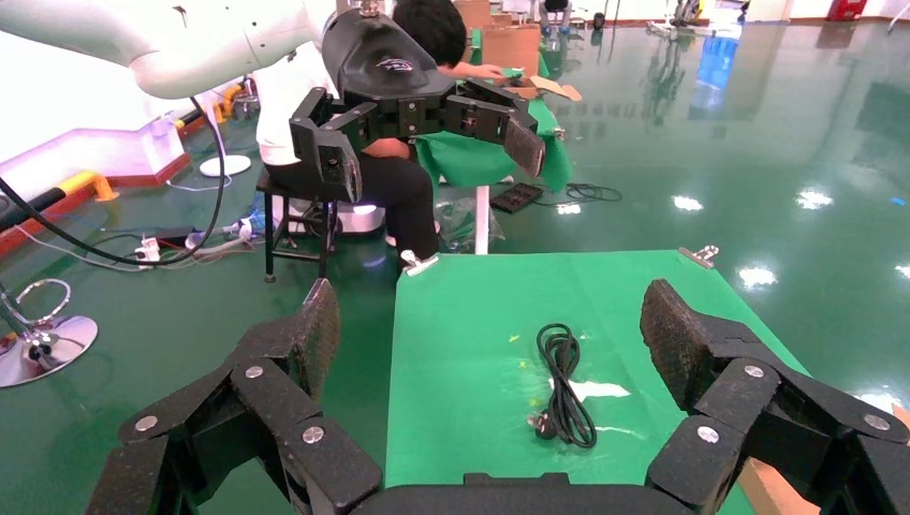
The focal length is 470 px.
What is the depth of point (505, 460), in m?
0.550
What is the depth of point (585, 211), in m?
2.403
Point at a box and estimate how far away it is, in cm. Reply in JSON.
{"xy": [510, 43], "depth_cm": 313.2}
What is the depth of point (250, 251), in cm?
193.5
